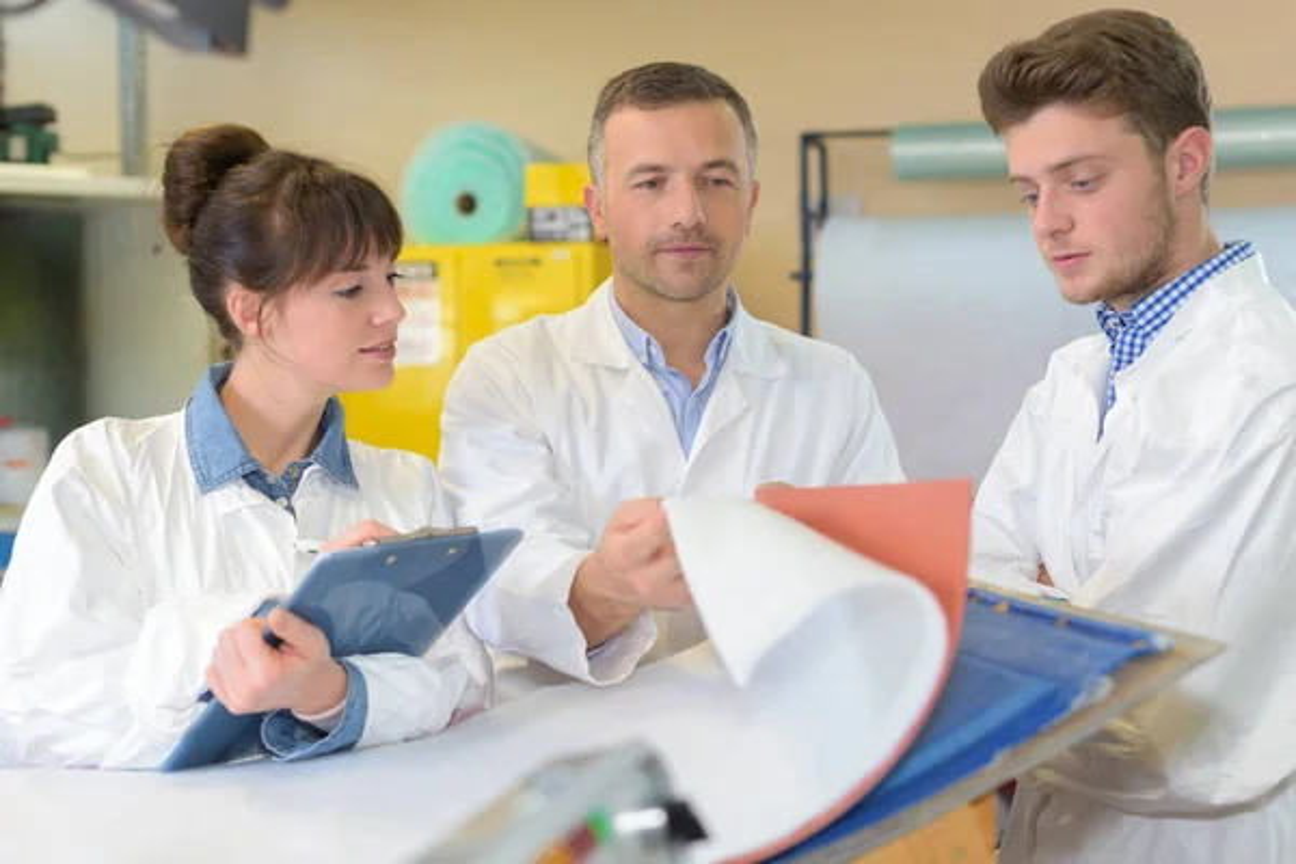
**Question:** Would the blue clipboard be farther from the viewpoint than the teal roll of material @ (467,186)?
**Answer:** No

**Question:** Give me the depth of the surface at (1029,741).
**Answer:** 1.32 meters

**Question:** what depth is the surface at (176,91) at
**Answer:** 3.82 meters

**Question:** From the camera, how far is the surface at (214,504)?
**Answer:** 1.64 meters

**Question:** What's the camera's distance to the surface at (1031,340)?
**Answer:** 3.11 meters

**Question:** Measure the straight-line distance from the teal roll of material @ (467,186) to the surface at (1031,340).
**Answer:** 0.97 meters

